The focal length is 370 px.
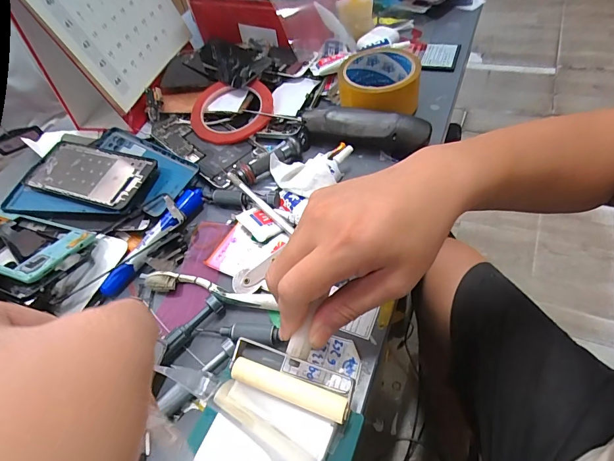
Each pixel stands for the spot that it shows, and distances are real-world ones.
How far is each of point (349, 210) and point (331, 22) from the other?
1.354 feet

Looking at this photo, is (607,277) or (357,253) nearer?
(357,253)

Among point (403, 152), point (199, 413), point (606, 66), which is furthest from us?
point (606, 66)

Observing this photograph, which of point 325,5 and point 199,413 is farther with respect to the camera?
point 325,5

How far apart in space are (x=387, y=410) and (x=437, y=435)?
12.3cm

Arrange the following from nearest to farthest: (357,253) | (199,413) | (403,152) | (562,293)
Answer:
1. (357,253)
2. (199,413)
3. (403,152)
4. (562,293)

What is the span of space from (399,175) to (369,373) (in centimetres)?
14.9

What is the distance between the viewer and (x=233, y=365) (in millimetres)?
259

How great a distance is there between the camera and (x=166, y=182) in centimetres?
42.2

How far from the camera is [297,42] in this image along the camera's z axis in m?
0.495

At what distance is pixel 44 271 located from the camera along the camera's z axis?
342mm

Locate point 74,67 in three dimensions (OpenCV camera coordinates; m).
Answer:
(-0.281, -0.196, 0.448)

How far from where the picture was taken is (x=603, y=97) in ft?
4.740

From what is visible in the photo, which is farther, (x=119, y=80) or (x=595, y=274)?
(x=595, y=274)

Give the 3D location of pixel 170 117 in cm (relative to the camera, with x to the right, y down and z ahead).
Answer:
(-18.5, -15.3, 50.5)

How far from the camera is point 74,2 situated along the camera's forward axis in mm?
441

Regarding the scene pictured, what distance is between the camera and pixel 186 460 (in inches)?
10.57

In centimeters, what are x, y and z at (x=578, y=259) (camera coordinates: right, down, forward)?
(77.9, 8.2, 106.6)

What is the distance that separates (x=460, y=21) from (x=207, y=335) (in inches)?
22.27

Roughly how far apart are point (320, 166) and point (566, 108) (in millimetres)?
1449

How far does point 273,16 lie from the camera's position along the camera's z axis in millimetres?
508

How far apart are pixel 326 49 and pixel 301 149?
20.6cm

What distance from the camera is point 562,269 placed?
1.062 m
